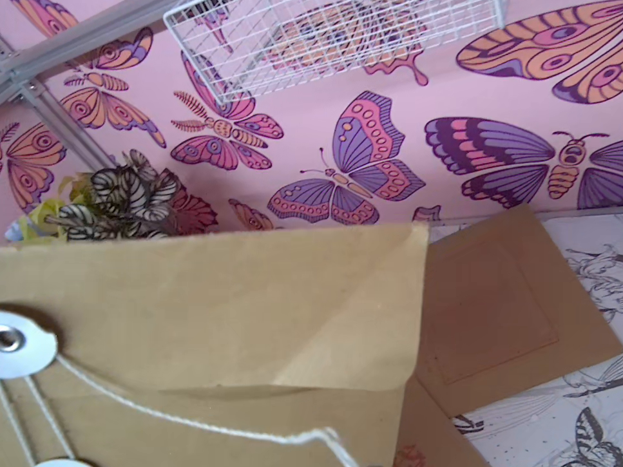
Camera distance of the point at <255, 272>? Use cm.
About 12.5 cm.
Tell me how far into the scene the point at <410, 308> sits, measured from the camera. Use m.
The camera is 0.128 m from the point at <410, 308>.
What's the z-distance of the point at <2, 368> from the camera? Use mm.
Approximately 129 mm.
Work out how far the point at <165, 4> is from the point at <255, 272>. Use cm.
It's about 53.0 cm.
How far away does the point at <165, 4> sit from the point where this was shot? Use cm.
Estimated at 55.7 cm.
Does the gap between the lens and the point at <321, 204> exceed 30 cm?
Yep.
